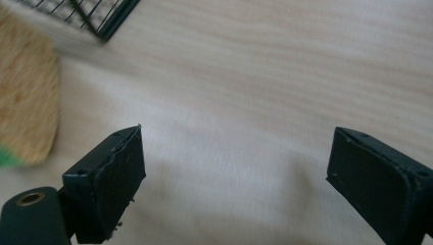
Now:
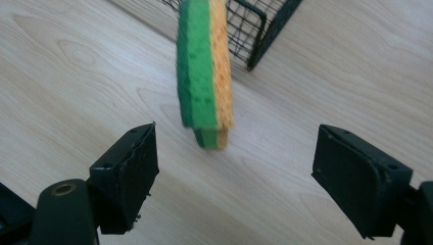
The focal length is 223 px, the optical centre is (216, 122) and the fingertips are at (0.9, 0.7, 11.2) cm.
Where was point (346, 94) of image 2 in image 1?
[250, 48]
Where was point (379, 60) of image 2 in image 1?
[287, 1]
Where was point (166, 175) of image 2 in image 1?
out of view
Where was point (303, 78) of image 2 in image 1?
[184, 39]
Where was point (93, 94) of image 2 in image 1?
out of view
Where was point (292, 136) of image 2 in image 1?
[173, 122]
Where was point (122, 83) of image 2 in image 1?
out of view
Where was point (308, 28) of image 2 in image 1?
out of view
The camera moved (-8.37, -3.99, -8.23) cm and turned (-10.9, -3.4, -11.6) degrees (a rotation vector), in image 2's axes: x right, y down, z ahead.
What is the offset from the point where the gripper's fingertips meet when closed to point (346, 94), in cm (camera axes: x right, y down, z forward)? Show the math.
In image 1: (250, 48)
Lens distortion: small
With the camera's turn undone = (250, 48) rotated by (10.9, 3.4, 11.6) degrees = (287, 7)
Parallax in y = 7 − 94 = -87 px
Pixels from centre = 7 − 122 = -115 px
Depth = (focal length × move down − pixels from centre × move ahead) ÷ parallax = (223 × (-3.99) − (-115) × (-8.23)) ÷ (-87) = (-889.77 − 946.45) ÷ (-87) = -1836.22 ÷ (-87) = 21.1 cm
Right of the camera ≈ 12.5 cm
Down from the camera ≈ -2.7 cm
From the fingertips = (right, down, depth) − fingertips = (12.5, -2.7, 21.1) − (0.9, 0.7, 11.2) = (11.6, -3.4, 9.9) cm
If I closed now, would that point be between the fingertips? no
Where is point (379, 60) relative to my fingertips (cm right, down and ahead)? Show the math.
In image 1: (287, 1)
Lens distortion: small
With the camera's turn undone = (287, 1) rotated by (10.9, 3.4, 11.6) degrees = (344, -43)
Parallax in y = -43 − 60 = -103 px
Pixels from centre = -43 − 122 = -165 px
Depth = (focal length × move down − pixels from centre × move ahead) ÷ parallax = (223 × (-3.99) − (-165) × (-8.23)) ÷ (-103) = (-889.77 − 1357.95) ÷ (-103) = -2247.72 ÷ (-103) = 21.8 cm
Right of the camera ≈ 16.2 cm
Down from the camera ≈ -6.1 cm
From the fingertips = (right, down, depth) − fingertips = (16.2, -6.1, 21.8) − (0.9, 0.7, 11.2) = (15.3, -6.8, 10.6) cm
If I closed now, would that point be between the fingertips? no
